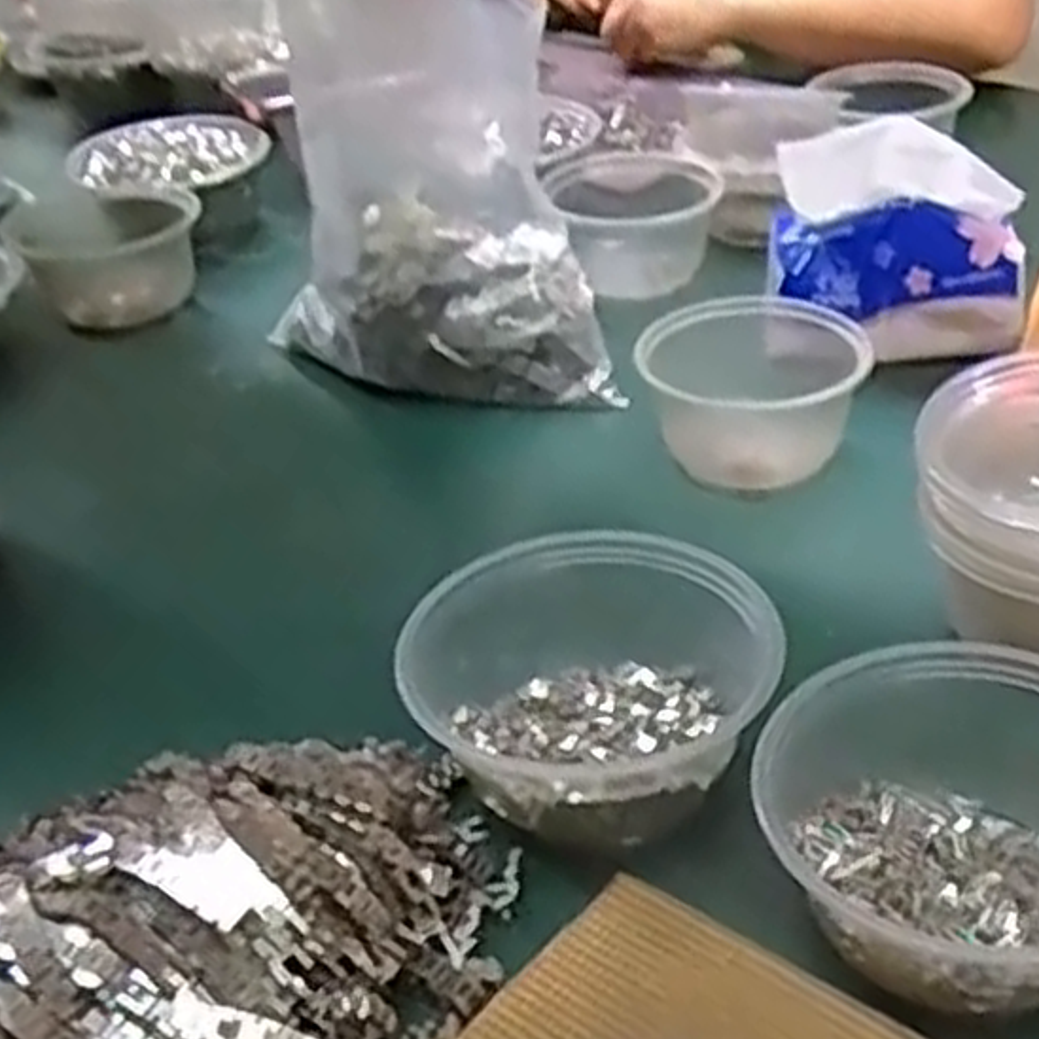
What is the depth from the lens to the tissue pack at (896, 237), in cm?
75.4
